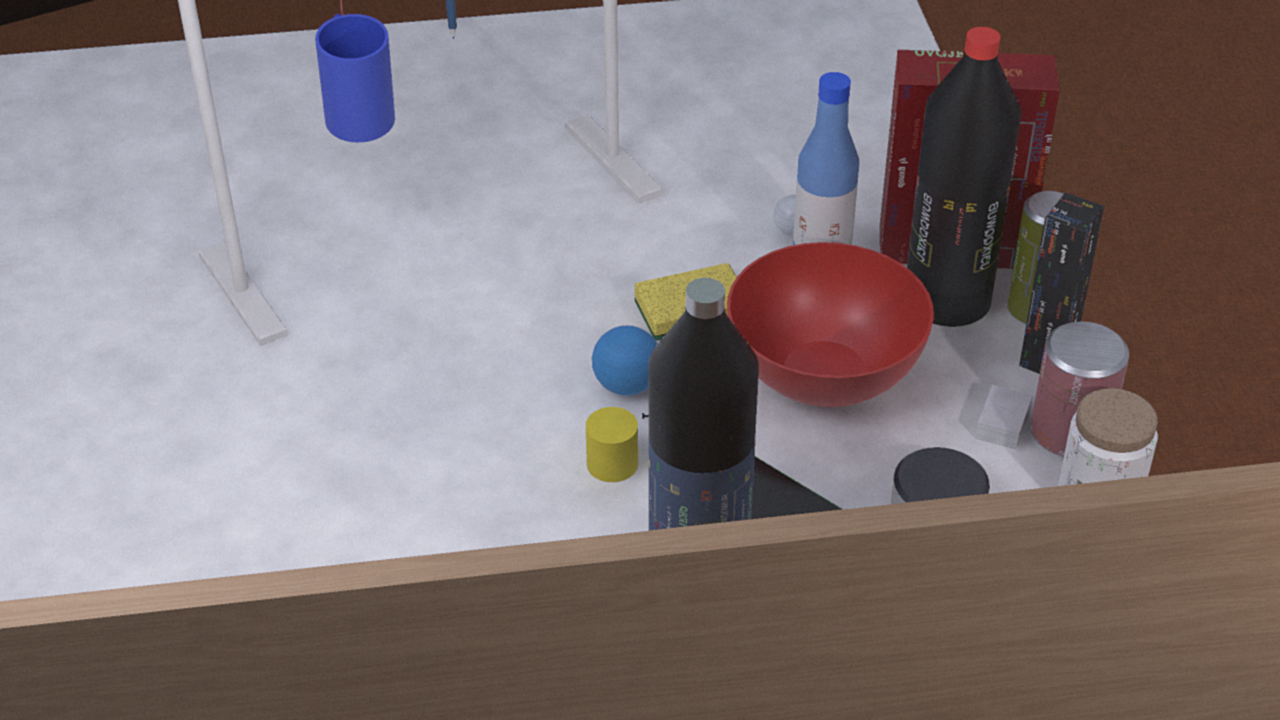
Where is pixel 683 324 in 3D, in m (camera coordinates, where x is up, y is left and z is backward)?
(0.027, -0.034, -1.487)

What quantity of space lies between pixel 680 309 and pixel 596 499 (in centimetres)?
24.7

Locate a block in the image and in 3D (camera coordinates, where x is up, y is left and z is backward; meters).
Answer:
[1003, 417], at (-0.053, -0.337, -1.781)

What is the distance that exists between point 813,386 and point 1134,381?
155.0cm

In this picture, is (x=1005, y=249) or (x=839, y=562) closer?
(x=839, y=562)

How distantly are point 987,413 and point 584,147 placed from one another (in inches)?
23.08

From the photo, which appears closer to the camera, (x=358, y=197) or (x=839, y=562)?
(x=839, y=562)

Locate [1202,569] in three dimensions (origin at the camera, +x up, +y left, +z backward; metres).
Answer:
(-0.128, -0.344, -1.176)

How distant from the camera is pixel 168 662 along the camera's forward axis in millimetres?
1099

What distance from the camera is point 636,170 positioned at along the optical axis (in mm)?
2077

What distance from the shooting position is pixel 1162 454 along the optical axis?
3028 millimetres

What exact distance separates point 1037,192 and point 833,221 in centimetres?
20.5

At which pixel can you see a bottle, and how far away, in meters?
[964, 183], 1.786 meters

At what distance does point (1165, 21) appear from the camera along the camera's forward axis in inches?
155.12

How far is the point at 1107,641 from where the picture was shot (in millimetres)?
1212

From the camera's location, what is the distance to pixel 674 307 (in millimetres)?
1892

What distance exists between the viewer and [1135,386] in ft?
10.311

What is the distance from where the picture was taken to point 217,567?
167.9 cm
